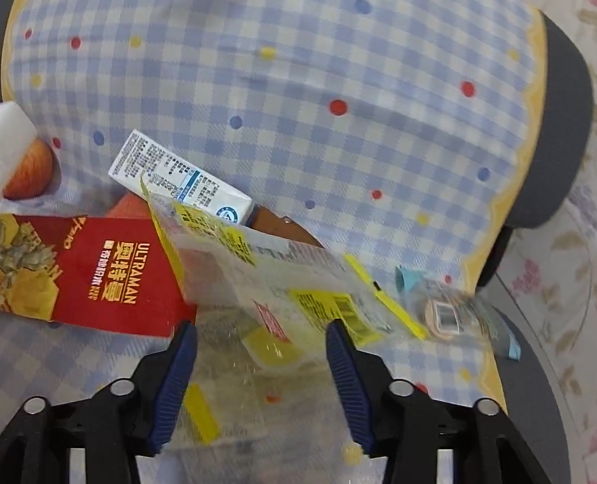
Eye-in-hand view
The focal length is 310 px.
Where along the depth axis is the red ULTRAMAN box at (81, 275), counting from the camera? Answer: roughly 157mm
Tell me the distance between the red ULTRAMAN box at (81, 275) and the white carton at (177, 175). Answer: roughly 92mm
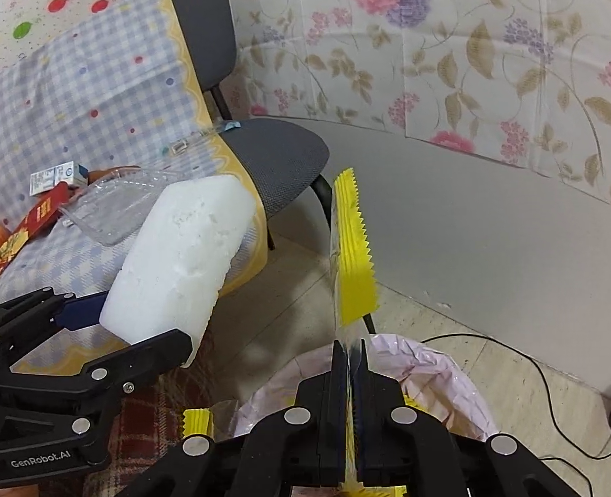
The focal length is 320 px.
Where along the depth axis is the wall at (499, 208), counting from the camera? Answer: roughly 457mm
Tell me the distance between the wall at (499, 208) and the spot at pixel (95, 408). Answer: roughly 551mm
